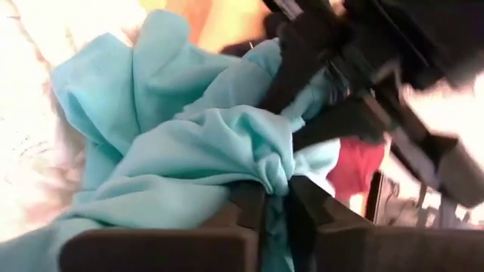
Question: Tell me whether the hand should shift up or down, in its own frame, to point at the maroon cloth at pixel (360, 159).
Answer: down

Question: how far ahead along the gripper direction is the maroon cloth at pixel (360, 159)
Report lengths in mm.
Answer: 174

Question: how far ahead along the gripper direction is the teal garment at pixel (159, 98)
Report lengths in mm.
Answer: 87

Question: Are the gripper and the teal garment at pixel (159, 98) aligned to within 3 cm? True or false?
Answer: false

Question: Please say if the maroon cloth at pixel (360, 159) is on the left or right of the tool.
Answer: right

